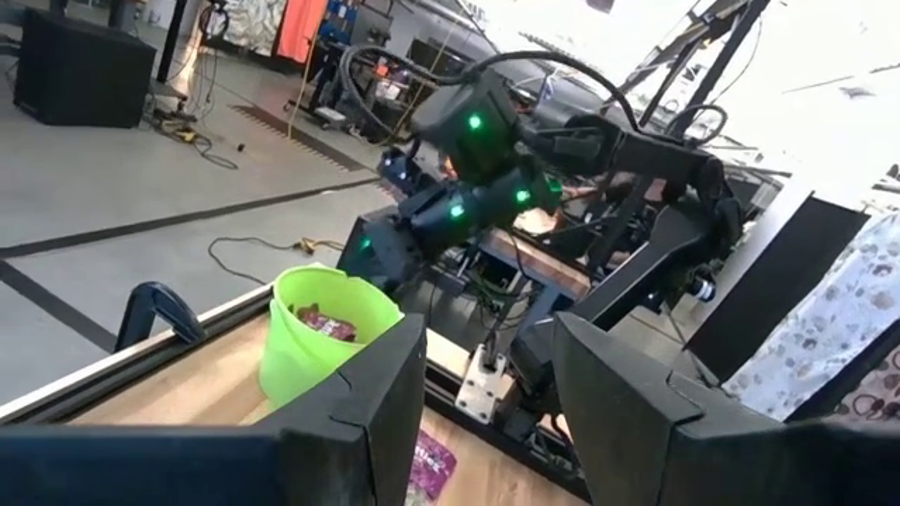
**Where does the lime green bucket at pixel <304, 353> sit, left or right, with respect to the gripper?**
left

**Would a 63 cm advance of the TCP along its approach vector fall short of the lime green bucket at pixel <304, 353>?**
no

